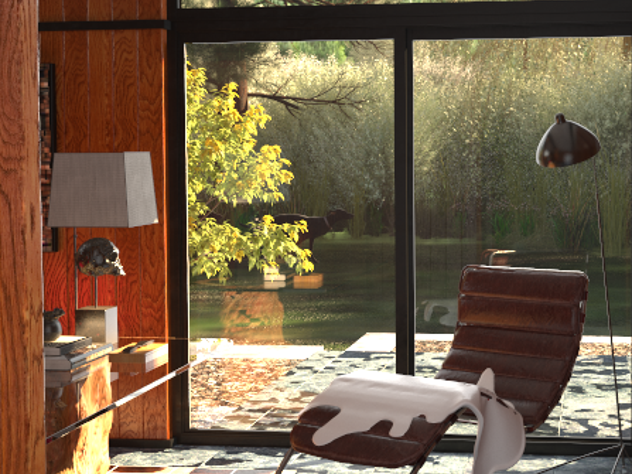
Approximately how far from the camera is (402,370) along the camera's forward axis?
5.72m

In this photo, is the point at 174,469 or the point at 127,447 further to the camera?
the point at 127,447

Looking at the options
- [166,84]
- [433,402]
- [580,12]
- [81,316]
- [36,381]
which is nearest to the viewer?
[36,381]

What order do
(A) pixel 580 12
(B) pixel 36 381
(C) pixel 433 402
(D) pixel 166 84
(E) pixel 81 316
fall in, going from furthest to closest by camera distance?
(D) pixel 166 84
(A) pixel 580 12
(E) pixel 81 316
(C) pixel 433 402
(B) pixel 36 381

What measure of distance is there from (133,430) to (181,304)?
624 mm

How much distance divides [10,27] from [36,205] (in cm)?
29

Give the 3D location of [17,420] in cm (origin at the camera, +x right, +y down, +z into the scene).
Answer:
(-46, 28, 200)

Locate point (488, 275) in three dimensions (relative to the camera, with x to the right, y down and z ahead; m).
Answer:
(0.71, 0.16, 5.15)

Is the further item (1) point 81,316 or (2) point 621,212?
(2) point 621,212

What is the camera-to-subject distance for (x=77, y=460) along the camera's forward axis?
452 cm

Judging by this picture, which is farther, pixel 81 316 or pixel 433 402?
pixel 81 316

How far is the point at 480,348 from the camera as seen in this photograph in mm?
5081

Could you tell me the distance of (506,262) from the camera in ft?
18.5

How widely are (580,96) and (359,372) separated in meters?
1.74

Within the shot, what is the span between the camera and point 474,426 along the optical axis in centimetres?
571

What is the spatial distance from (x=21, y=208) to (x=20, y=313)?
16 cm

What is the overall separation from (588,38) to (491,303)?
1311 millimetres

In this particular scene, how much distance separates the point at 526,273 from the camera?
198 inches

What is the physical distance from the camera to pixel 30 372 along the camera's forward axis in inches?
80.2

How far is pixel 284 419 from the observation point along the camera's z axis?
19.2 feet

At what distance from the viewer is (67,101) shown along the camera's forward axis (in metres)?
5.90

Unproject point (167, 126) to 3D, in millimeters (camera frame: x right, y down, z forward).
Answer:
(-683, -512, 5864)

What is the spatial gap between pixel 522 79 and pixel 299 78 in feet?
3.34
